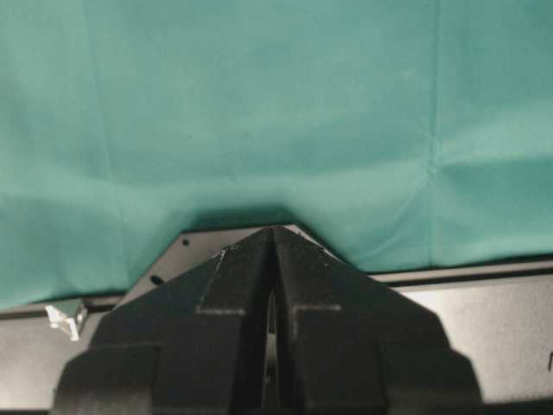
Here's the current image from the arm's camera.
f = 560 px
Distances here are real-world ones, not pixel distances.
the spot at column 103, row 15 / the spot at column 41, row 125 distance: 4.6 centimeters
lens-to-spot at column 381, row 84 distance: 19.2 centimeters
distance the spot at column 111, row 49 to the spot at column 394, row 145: 10.2 centimeters
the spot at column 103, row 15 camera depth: 17.9 centimeters
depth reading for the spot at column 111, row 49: 18.4 centimeters
